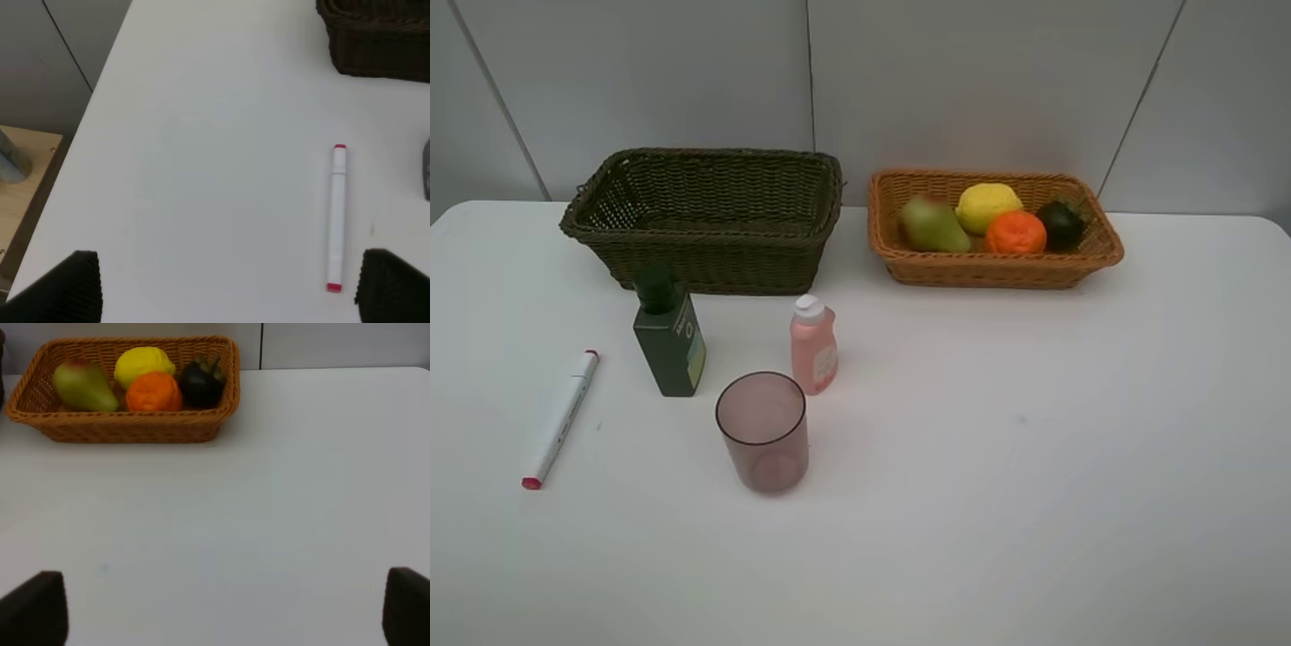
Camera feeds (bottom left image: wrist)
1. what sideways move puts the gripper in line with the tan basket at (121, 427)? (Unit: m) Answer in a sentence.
Compared with the fingertips, the tan basket at (121, 427) sits off to the side by 0.122 m left.
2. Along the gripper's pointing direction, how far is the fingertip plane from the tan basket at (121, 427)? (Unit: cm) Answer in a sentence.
Ignoring sideways offset, the tan basket at (121, 427) is ahead of the fingertips along the tool axis by 41.0 cm.
